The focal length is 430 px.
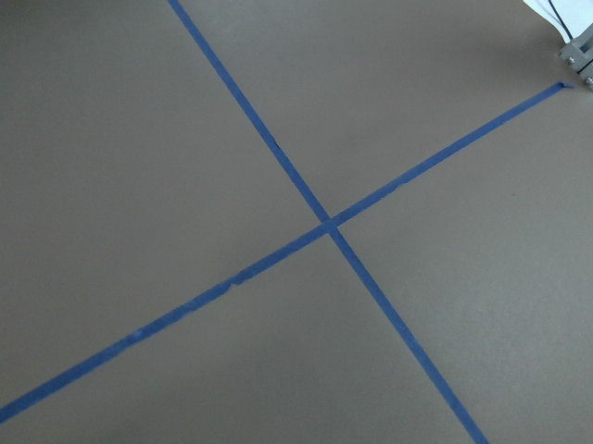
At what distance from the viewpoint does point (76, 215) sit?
359mm

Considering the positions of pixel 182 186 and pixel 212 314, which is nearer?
pixel 212 314

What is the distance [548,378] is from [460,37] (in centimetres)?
38.1

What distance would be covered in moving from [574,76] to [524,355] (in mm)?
347

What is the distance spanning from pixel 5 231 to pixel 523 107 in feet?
1.728

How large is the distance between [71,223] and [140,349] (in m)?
0.121

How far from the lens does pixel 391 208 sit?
40.9 centimetres

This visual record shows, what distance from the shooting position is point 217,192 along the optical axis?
38.7cm

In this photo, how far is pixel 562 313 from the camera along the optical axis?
39.8 centimetres

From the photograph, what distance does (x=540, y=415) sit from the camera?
360 millimetres

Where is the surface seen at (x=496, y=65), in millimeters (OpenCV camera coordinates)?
(232, -182, 499)

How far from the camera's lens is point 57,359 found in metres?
0.318

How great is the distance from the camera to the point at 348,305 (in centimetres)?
36.8

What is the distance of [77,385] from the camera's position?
1.030 ft

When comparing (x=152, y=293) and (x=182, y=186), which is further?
(x=182, y=186)

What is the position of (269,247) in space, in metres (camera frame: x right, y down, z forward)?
(-0.025, 0.024, 0.376)

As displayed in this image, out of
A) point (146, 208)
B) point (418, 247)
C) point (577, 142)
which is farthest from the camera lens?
point (577, 142)

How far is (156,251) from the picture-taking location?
14.13 inches

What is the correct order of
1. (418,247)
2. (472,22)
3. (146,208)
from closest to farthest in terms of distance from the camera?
(146,208)
(418,247)
(472,22)

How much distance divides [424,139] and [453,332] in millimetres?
196

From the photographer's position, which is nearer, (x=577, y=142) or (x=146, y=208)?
(x=146, y=208)

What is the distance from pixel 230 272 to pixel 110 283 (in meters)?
0.095

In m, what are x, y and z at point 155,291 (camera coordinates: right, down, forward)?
(-0.115, 0.058, 0.347)
